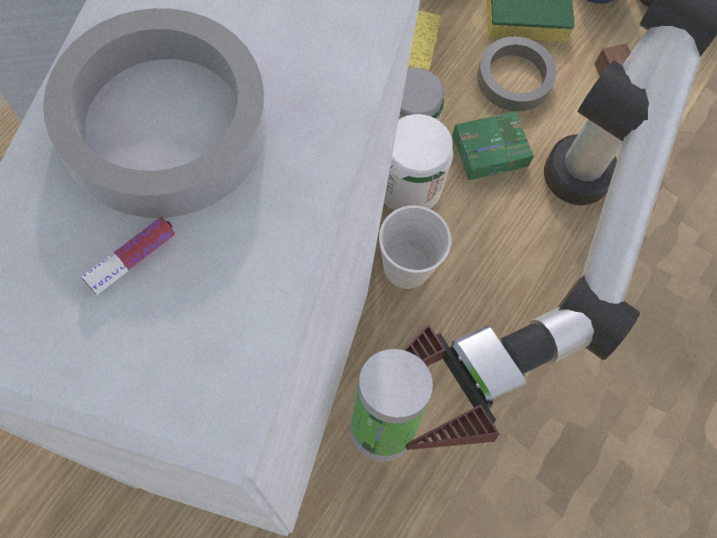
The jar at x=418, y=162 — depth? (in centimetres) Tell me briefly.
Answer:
The jar at x=418, y=162 has a depth from the camera of 89.1 cm.
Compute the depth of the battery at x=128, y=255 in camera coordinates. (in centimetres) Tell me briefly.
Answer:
Relative to the camera, the battery at x=128, y=255 sits at a depth of 35.2 cm.
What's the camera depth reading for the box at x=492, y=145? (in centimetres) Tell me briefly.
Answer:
The box at x=492, y=145 is at a depth of 100.2 cm.
